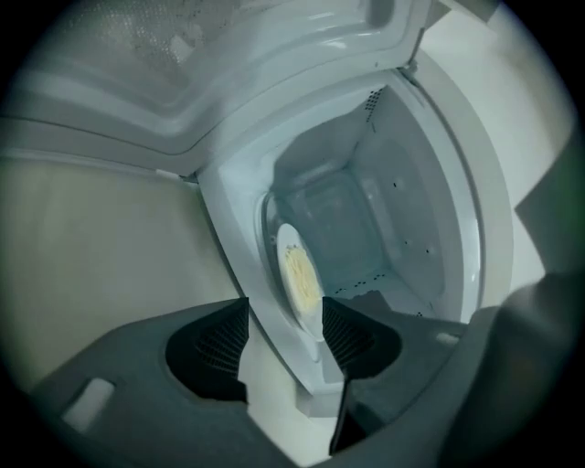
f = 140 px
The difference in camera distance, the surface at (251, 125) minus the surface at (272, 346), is -5.7 centimetres.
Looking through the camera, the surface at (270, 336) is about 13.2 centimetres away.
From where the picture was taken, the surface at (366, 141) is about 17.1 centimetres away.
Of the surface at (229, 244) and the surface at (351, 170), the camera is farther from the surface at (351, 170).
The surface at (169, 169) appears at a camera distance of 9.5 centimetres.
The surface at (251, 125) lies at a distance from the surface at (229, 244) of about 11.0 centimetres.
